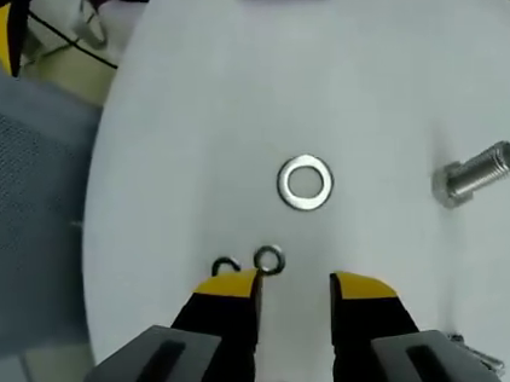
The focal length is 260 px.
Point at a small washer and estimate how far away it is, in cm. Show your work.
Location: (303, 204)
Endpoints: (292, 207), (317, 158)
Span in the image = √((317 − 292)² + (207 − 158)²) = 55 px
Actual span ≈ 3.4 cm
Distance from the camera = focal length × actual span ÷ span in the image = 260 × 3.4 ÷ 55 = 16.1 cm
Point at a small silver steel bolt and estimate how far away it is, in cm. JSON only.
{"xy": [457, 181], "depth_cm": 13.3}
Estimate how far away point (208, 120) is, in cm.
17.8
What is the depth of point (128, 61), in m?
0.21
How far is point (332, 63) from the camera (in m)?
0.19
